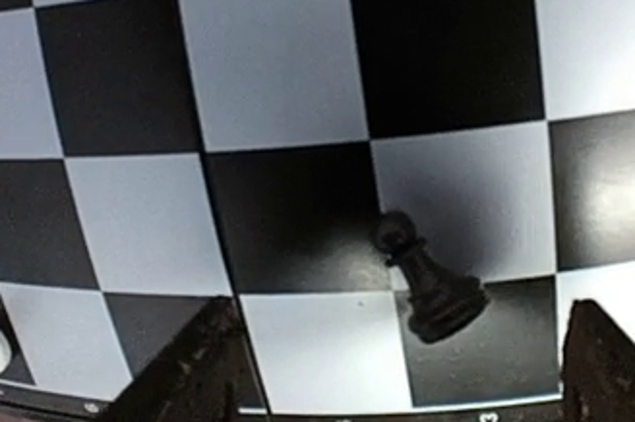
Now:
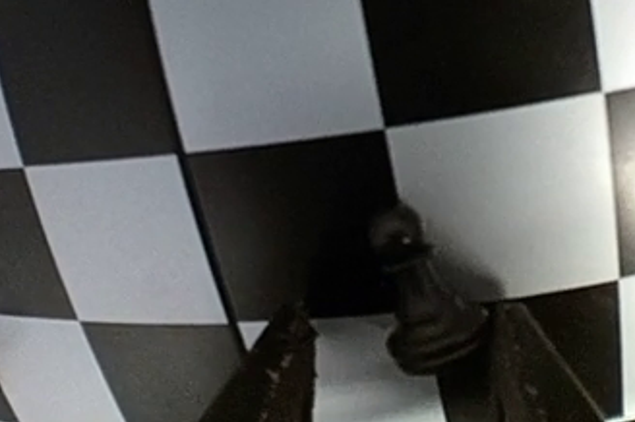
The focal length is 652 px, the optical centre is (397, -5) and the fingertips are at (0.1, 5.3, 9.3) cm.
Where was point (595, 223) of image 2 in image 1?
[537, 227]
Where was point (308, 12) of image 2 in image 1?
[313, 45]
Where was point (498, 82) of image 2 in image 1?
[463, 108]
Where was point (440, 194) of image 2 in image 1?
[412, 196]
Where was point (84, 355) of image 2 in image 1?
[103, 322]
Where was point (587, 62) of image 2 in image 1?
[535, 96]
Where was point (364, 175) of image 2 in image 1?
[353, 177]
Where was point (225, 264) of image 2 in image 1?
[233, 246]
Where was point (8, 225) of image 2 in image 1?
[44, 207]
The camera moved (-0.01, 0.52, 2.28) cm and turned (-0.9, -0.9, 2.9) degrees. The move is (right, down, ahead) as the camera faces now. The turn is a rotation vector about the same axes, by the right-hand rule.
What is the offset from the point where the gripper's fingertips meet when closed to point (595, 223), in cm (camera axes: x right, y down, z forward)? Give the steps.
In image 1: (537, 227)
Lens distortion: too large to triangulate
Depth ≈ 9.1 cm
Right of the camera ≈ 3.0 cm
Down from the camera ≈ 3.4 cm
From the fingertips = (right, down, depth) - fingertips = (3.0, 3.4, 9.1) - (0.1, 5.3, 9.3) = (2.9, -1.9, -0.2) cm
Would closing now pinch that exact spot? maybe
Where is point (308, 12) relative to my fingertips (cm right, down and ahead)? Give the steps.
In image 1: (313, 45)
Lens distortion: small
With the camera's turn undone = (313, 45) rotated by (0.9, 0.9, -2.9) degrees = (326, 39)
Shift in y = 39 - 12 = 27 px
Pixels from centre = 39 - (-5) = 44 px
Depth = (focal length · move down - pixels from centre · move ahead) / shift = (652 · 0.52 - 44 · 2.28) / 27 = (339.04 - 100.32) / 27 = 238.72 / 27 = 8.8 cm
Right of the camera = (x - centre x) · depth / focal length = (308 - 397) · 8.8 / 652 = -1.2 cm
Down from the camera = (y - centre y) · depth / focal length = (12 - (-5)) · 8.8 / 652 = 0.2 cm
From the fingertips = (right, down, depth) - fingertips = (-1.2, 0.2, 8.8) - (0.1, 5.3, 9.3) = (-1.3, -5.1, -0.5) cm
Would closing now pinch that exact spot? no
